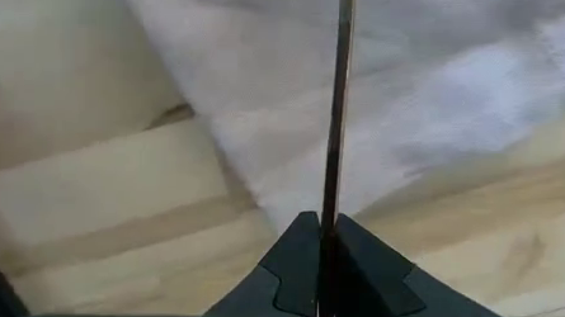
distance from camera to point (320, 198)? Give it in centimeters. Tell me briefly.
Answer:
In this image, the depth of point (320, 198) is roughly 16.5 cm.
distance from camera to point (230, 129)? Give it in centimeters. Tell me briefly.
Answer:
In this image, the depth of point (230, 129) is roughly 15.1 cm.
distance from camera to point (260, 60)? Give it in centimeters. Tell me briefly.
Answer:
In this image, the depth of point (260, 60) is roughly 13.9 cm.
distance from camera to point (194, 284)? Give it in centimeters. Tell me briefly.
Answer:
In this image, the depth of point (194, 284) is roughly 18.4 cm.
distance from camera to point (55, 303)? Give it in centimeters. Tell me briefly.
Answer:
In this image, the depth of point (55, 303) is roughly 17.9 cm.
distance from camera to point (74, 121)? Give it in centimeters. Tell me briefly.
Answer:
In this image, the depth of point (74, 121) is roughly 14.4 cm.
